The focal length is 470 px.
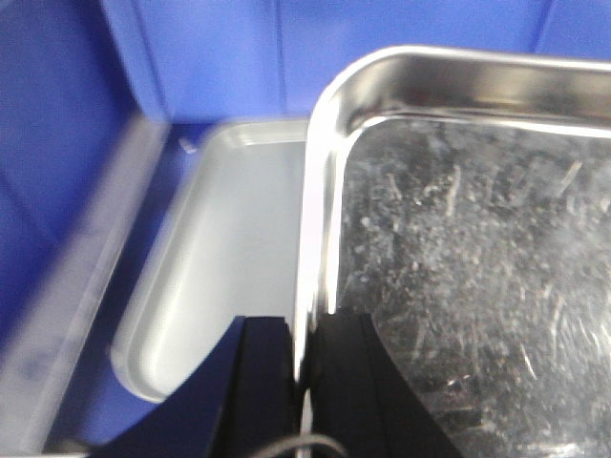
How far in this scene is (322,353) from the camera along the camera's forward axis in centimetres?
9.2

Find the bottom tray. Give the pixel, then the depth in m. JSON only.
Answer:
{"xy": [223, 248], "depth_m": 0.340}

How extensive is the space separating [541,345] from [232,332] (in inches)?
4.40

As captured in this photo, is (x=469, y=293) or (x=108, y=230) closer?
(x=469, y=293)

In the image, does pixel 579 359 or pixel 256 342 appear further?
pixel 579 359

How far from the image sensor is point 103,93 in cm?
40.3

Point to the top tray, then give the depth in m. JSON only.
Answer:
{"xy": [457, 268], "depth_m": 0.160}

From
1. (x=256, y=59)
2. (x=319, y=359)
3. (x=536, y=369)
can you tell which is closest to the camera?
(x=319, y=359)

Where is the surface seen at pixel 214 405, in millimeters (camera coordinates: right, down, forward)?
(-13, 31, 75)

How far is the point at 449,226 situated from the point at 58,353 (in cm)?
22.8

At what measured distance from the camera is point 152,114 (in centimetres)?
44.4

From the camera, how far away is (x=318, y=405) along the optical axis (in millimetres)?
80

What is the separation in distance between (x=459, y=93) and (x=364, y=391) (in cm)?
13.1

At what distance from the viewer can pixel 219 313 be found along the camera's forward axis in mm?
301

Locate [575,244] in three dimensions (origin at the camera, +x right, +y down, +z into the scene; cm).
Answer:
(10.0, 1.3, 16.9)

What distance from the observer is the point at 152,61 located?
40.8 cm

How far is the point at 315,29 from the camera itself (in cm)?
38.4

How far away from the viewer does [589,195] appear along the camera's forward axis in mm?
177

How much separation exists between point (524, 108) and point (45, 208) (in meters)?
0.300
